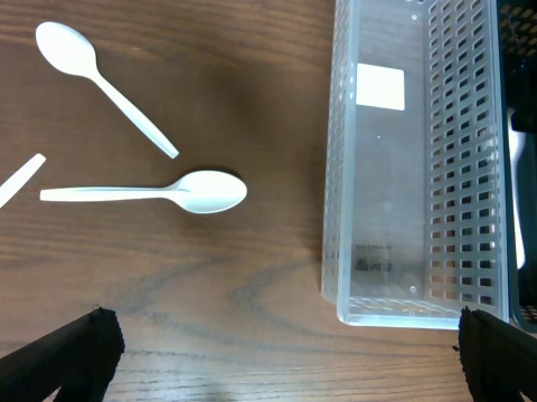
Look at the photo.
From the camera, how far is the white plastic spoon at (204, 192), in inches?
12.4
